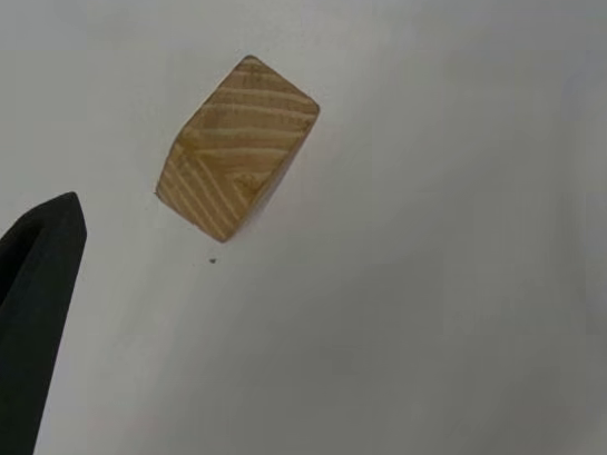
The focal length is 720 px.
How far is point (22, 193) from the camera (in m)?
0.207
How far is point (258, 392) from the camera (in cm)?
21.6
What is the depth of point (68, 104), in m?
0.199
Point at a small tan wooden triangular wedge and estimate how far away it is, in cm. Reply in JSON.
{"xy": [238, 140], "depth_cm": 17.9}
